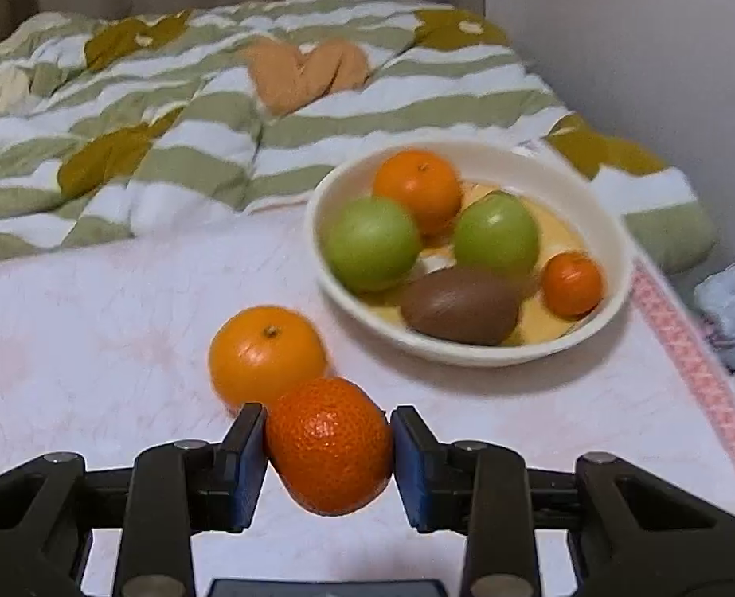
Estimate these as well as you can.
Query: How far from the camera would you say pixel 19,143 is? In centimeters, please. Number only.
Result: 77.3
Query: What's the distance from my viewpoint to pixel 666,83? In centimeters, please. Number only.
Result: 83.1
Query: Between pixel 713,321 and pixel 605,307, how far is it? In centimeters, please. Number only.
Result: 54.3
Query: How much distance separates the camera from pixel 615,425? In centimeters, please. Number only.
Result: 29.2
